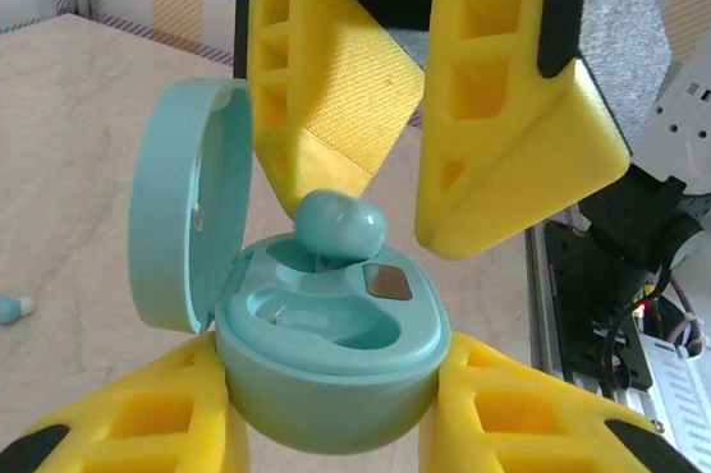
(1) With x counting up from the image's left edge, would assigning the earbud at [339, 228]'s x to the lid by mistake give an x that is too small or too large? Answer in JSON.
Solution: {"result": "too large"}
(2) From the camera's view, is it untrue that the earbud at [339, 228] is not to the left of the lid? Answer in JSON.
Solution: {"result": "no"}
(3) Were both items moved onto the same ray from the camera without changing their distances, which would be the occluder, the earbud at [339, 228] or the lid? Answer in JSON.
Solution: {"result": "the lid"}
